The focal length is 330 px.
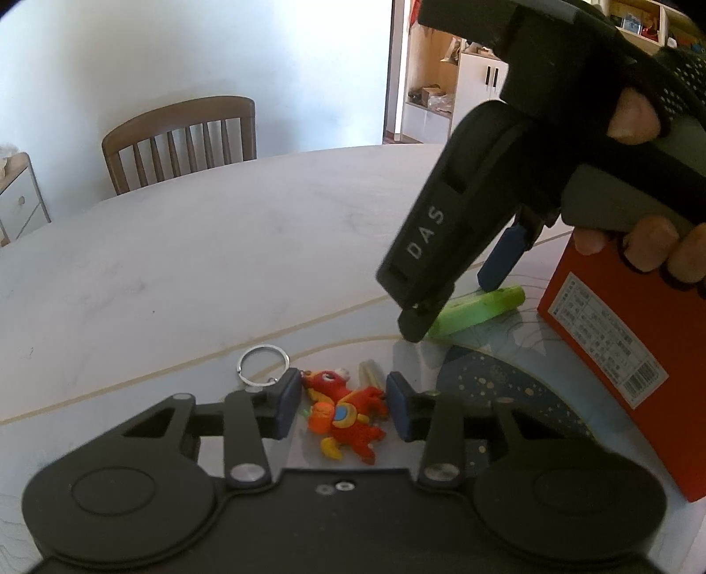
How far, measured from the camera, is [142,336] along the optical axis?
0.176 metres

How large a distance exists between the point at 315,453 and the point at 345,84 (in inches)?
43.77

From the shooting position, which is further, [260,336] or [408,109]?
[408,109]

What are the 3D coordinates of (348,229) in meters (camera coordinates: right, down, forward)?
(0.001, -0.061, 0.265)

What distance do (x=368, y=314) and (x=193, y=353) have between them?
0.105m

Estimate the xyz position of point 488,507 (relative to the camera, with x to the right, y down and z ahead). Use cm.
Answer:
(2.6, 3.7, 4.7)

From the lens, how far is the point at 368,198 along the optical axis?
0.304m

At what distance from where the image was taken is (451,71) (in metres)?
1.932

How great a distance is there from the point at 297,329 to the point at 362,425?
0.246 feet

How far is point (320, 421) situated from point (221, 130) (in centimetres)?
86.6

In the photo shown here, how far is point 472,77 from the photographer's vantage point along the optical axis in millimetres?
1679

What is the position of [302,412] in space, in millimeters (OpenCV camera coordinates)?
(-21, 50, 148)

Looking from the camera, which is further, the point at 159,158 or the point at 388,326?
the point at 159,158

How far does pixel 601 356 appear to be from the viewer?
159mm

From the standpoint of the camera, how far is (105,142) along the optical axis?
0.569 m

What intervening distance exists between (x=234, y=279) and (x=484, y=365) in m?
0.168

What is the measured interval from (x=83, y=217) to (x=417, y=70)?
2699mm

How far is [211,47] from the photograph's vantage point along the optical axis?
0.653 meters

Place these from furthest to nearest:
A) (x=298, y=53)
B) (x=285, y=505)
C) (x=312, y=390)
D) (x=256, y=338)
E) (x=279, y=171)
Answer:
(x=298, y=53), (x=279, y=171), (x=256, y=338), (x=312, y=390), (x=285, y=505)

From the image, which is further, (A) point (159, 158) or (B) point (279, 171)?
(A) point (159, 158)

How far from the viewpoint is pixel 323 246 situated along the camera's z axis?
0.246 meters

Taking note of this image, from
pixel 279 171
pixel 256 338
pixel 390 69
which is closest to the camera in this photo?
pixel 256 338

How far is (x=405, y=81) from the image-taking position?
7.208 ft
